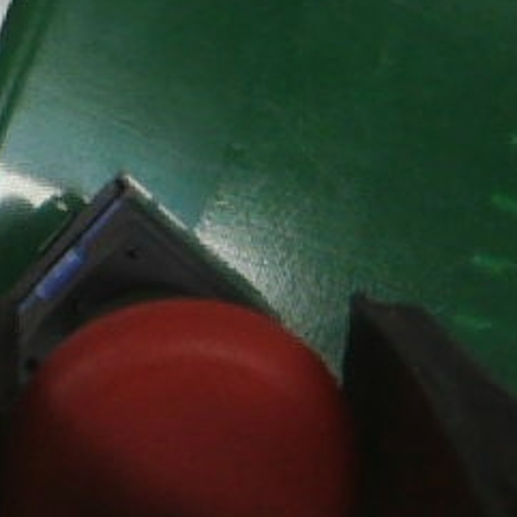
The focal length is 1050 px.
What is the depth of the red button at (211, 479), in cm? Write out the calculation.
Physical span ≈ 3.7 cm
Edges: (3, 479), (348, 479)
Span in pixels = 348 - 3 = 345 px
Distance = focal length × physical span / span in pixels = 1050 × 3.7 / 345 = 11.3 cm
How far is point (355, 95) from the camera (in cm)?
24.5
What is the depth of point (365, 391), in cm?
11.8
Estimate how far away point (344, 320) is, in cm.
23.9
